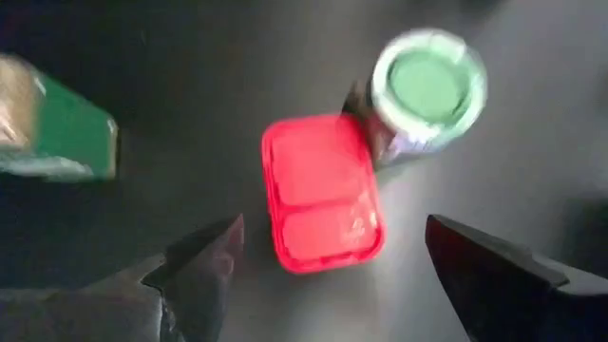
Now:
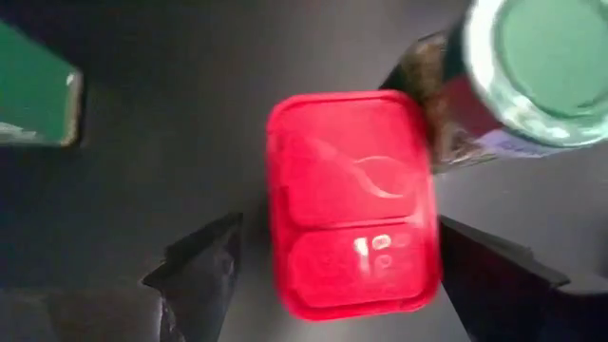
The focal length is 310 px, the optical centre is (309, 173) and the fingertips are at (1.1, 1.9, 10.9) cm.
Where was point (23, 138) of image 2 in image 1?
[80, 171]
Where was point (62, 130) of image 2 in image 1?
[106, 164]
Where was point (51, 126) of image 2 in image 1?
[98, 161]
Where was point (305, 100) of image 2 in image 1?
[283, 125]
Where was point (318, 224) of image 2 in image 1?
[299, 204]
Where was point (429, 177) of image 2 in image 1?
[371, 168]
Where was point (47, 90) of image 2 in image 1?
[93, 135]
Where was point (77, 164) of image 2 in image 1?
[117, 191]
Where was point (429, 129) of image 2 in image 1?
[368, 139]
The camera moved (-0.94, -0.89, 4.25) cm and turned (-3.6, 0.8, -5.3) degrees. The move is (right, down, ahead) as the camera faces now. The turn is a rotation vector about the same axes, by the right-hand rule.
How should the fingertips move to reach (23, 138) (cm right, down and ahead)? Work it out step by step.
Same point in image 1: (80, 171)
Lens distortion: small
Without the rotation = (80, 171) rotated by (3.6, -0.8, 5.3) degrees = (74, 130)
Parallax in x = 74 - 23 = 51 px
Pixels from centre = 74 - 309 = -235 px
Depth = (focal length × move right - pixels from centre × move ahead) / parallax = (310 × (-0.94) - (-235) × 4.25) / 51 = (-291.4 - (-998.75)) / 51 = 707.35 / 51 = 13.9 cm
Right of the camera ≈ -13.0 cm
Down from the camera ≈ -1.6 cm
Offset = (right, down, depth) - fingertips = (-13.0, -1.6, 13.9) - (1.1, 1.9, 10.9) = (-14.1, -3.5, 3.0) cm
Is that point where the fingertips would close? no
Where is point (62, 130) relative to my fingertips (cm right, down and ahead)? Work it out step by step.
Same point in image 1: (106, 164)
Lens distortion: small
Without the rotation = (106, 164) rotated by (3.6, -0.8, 5.3) degrees = (101, 125)
Parallax in x = 101 - 62 = 39 px
Pixels from centre = 101 - 309 = -208 px
Depth = (focal length × move right - pixels from centre × move ahead) / parallax = (310 × (-0.94) - (-208) × 4.25) / 39 = (-291.4 - (-884)) / 39 = 592.6 / 39 = 15.2 cm
Right of the camera ≈ -12.3 cm
Down from the camera ≈ -2.2 cm
Offset = (right, down, depth) - fingertips = (-12.3, -2.2, 15.2) - (1.1, 1.9, 10.9) = (-13.4, -4.1, 4.3) cm
Is that point where the fingertips would close? no
